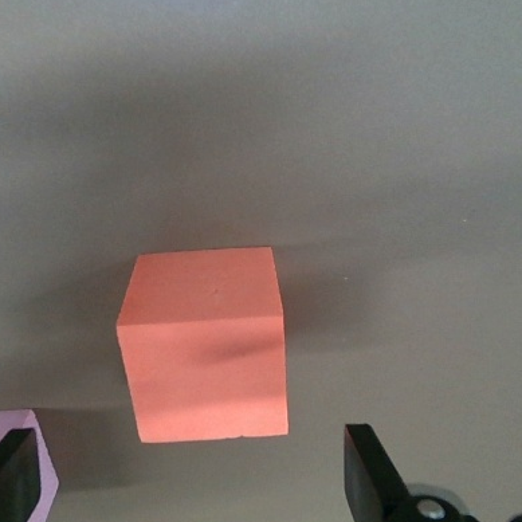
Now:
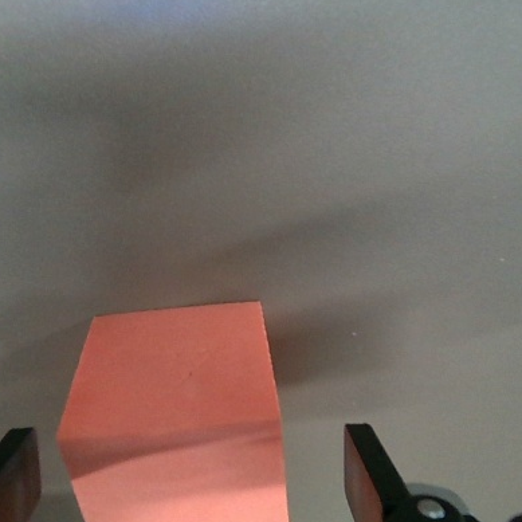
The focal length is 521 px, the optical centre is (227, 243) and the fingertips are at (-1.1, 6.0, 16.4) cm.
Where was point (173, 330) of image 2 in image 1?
[202, 264]
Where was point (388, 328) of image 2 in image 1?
[374, 276]
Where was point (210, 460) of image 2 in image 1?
[229, 348]
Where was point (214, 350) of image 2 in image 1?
[234, 277]
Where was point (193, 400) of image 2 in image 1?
[218, 305]
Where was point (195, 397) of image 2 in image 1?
[219, 303]
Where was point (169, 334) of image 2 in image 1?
[199, 266]
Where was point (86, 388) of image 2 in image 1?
[136, 298]
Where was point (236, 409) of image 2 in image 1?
[251, 311]
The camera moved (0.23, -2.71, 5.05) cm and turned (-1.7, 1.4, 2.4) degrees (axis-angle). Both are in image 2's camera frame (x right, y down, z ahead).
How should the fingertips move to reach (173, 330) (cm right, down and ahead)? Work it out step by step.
Match in image 1: (202, 264)
Lens distortion: small
Without the rotation = (202, 264) rotated by (1.7, -1.4, -2.4) degrees = (190, 250)
Shift in y = 250 - 330 = -80 px
Pixels from centre = 250 - 243 = 7 px
Depth = (focal length * move down - pixels from centre * move ahead) / shift = (521 * (-2.71) - 7 * 5.05) / (-80) = (-1411.91 - 35.35) / (-80) = -1447.26 / (-80) = 18.1 cm
Right of the camera = (x - centre x) * depth / focal length = (173 - 227) * 18.1 / 521 = -1.9 cm
Down from the camera = (y - centre y) * depth / focal length = (330 - 243) * 18.1 / 521 = 3.0 cm
From the fingertips = (right, down, depth) - fingertips = (-1.9, 3.0, 18.1) - (-1.1, 6.0, 16.4) = (-0.8, -3.0, 1.7) cm
Between the fingers? no
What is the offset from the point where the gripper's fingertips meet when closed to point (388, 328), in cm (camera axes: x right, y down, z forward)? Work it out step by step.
Match in image 1: (374, 276)
Lens distortion: small
Without the rotation = (374, 276) rotated by (1.7, -1.4, -2.4) degrees = (361, 254)
Shift in y = 254 - 328 = -74 px
Pixels from centre = 254 - 243 = 11 px
Depth = (focal length * move down - pixels from centre * move ahead) / shift = (521 * (-2.71) - 11 * 5.05) / (-74) = (-1411.91 - 55.55) / (-74) = -1467.46 / (-74) = 19.8 cm
Right of the camera = (x - centre x) * depth / focal length = (388 - 227) * 19.8 / 521 = 6.1 cm
Down from the camera = (y - centre y) * depth / focal length = (328 - 243) * 19.8 / 521 = 3.2 cm
From the fingertips = (right, down, depth) - fingertips = (6.1, 3.2, 19.8) - (-1.1, 6.0, 16.4) = (7.2, -2.8, 3.4) cm
Between the fingers? no
